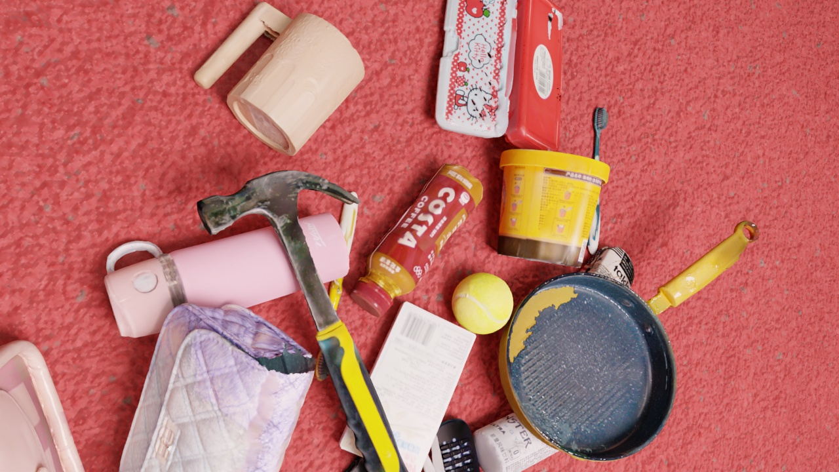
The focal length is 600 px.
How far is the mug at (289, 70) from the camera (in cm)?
55.9
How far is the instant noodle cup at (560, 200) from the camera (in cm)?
66.4
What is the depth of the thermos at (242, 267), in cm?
53.4
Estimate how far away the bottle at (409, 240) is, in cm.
61.8
